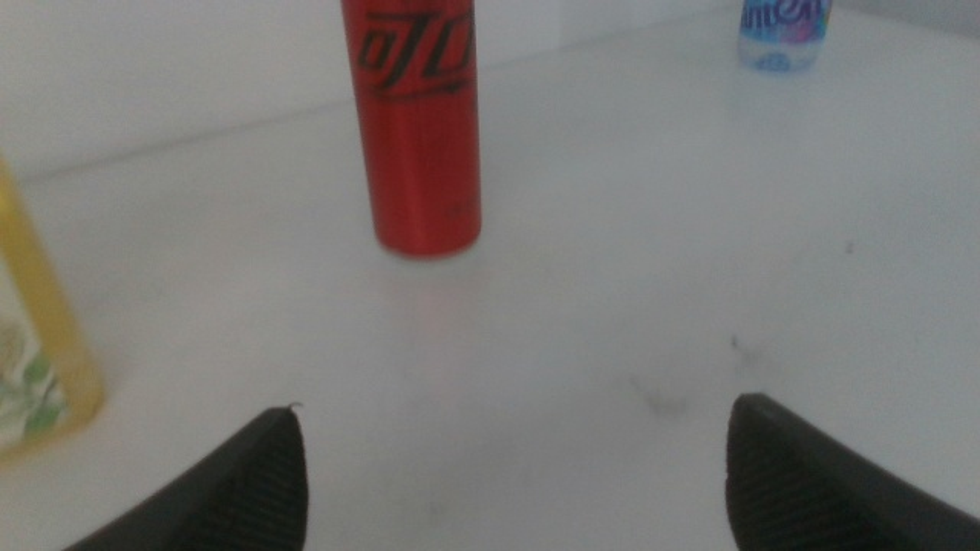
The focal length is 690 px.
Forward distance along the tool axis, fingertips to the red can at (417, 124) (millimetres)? 202 mm.
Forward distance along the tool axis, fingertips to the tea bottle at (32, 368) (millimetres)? 120 mm.
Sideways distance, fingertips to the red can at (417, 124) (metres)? Left: 0.035 m.
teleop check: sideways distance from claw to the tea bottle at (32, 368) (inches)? Left: 6.6 in.
